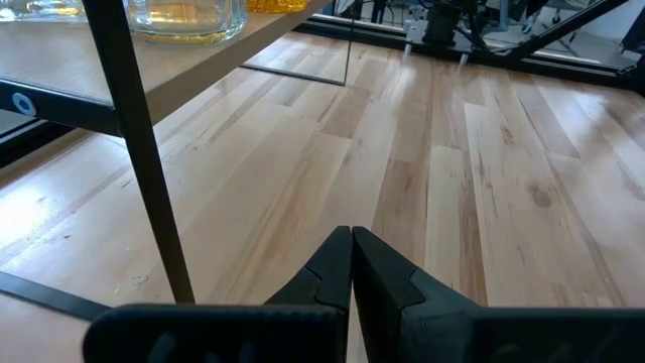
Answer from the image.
The real-world distance between the spot at [123, 52] and the black shelf leg located at [141, 151] is approximately three centimetres.
The real-world distance between the spot at [87, 85] and the spot at [392, 98] is approximately forty-two centimetres.
The real-world distance between the spot at [589, 139] and the spot at [17, 186] is approximately sixty-two centimetres.
